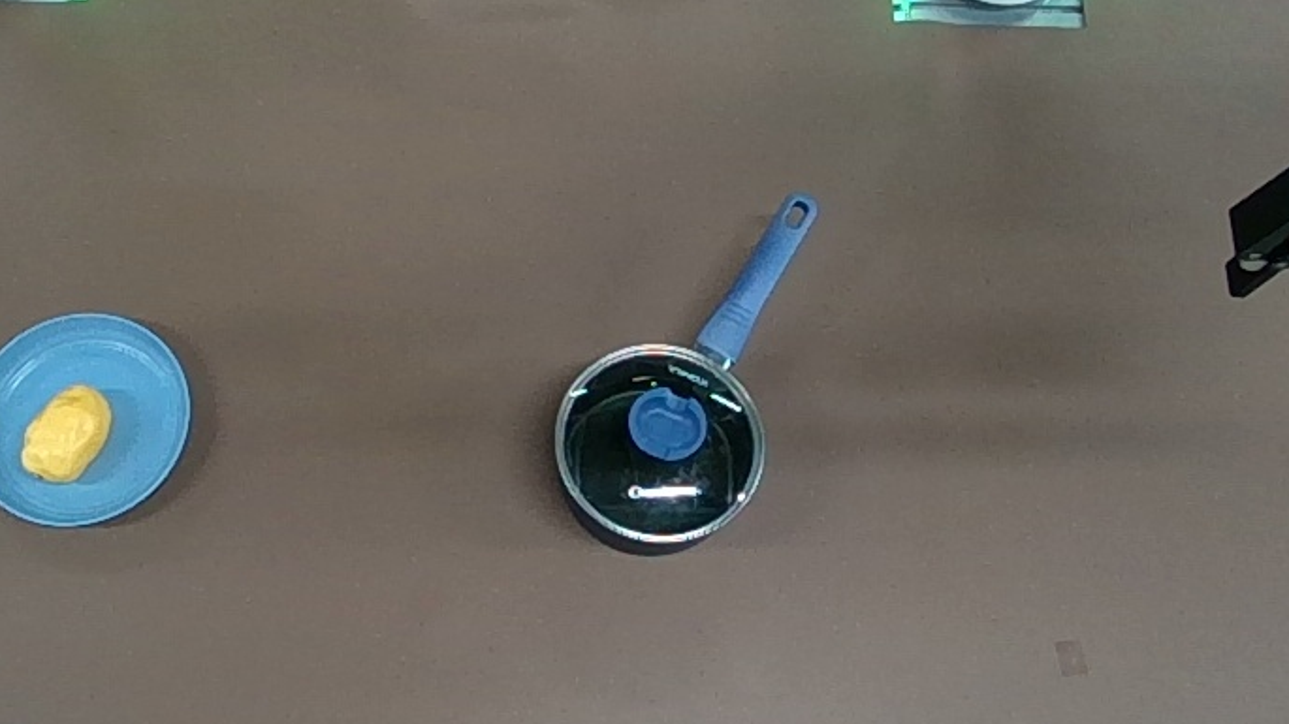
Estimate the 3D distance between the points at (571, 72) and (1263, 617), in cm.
79.3
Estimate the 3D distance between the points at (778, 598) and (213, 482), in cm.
50.4
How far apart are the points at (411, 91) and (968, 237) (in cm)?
55.6
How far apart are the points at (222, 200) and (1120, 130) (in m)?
0.880
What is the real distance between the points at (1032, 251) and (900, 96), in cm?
19.9
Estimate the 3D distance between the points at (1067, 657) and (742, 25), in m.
0.675
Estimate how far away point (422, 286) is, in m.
1.153
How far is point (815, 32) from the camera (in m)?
1.240
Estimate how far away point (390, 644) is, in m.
1.046
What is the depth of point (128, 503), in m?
1.076
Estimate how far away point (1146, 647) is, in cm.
104.4
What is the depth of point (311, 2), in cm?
125.1
